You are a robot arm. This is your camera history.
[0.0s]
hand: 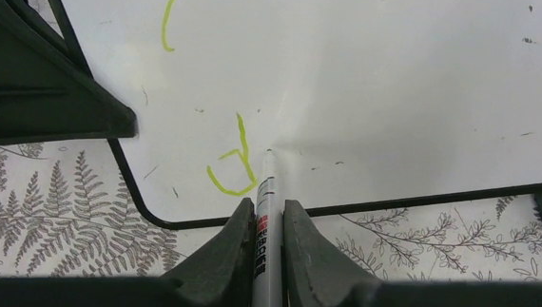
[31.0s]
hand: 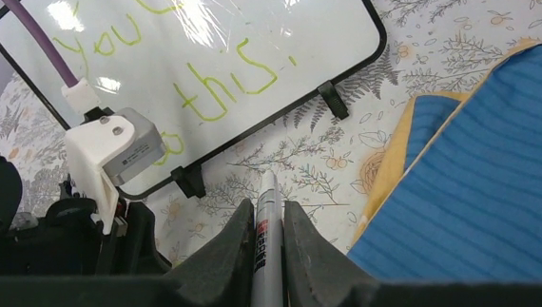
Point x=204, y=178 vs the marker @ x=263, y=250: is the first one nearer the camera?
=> No
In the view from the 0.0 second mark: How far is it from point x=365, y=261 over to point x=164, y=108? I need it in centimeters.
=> About 14 centimetres
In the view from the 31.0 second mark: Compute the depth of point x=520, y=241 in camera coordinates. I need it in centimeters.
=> About 24 centimetres
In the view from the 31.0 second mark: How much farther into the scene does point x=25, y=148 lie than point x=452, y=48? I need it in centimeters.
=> About 27 centimetres
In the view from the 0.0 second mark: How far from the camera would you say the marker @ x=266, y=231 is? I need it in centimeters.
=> About 13 centimetres
